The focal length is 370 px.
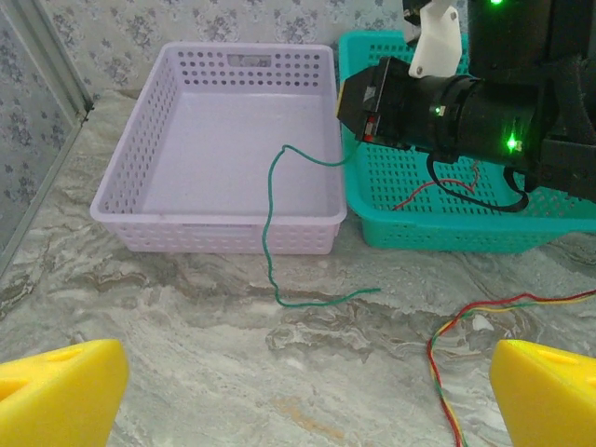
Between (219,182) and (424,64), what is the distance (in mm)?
298

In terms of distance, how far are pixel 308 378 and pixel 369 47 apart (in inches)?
18.12

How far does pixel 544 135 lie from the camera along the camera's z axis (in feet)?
0.700

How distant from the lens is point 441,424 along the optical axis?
1.067ft

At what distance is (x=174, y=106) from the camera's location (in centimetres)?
56.8

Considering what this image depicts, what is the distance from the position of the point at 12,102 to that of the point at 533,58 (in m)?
0.604

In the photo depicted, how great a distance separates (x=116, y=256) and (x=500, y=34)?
419 mm

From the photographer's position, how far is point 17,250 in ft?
1.395

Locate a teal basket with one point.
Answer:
[447, 233]

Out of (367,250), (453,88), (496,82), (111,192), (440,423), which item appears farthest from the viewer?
(367,250)

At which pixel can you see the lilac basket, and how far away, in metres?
(214, 235), 0.383 metres

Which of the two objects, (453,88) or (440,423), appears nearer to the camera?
(453,88)

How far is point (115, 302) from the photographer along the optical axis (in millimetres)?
389

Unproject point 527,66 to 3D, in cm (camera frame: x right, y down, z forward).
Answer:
(12.7, -8.9, 20.4)

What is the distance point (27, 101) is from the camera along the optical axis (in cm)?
52.1

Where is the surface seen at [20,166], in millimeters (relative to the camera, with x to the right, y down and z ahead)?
(-396, -81, 507)

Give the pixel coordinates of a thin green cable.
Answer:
(267, 223)

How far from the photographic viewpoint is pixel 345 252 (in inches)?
16.93

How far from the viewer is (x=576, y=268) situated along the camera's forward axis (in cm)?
42.3

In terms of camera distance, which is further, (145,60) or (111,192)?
(145,60)

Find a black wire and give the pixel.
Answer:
[450,193]
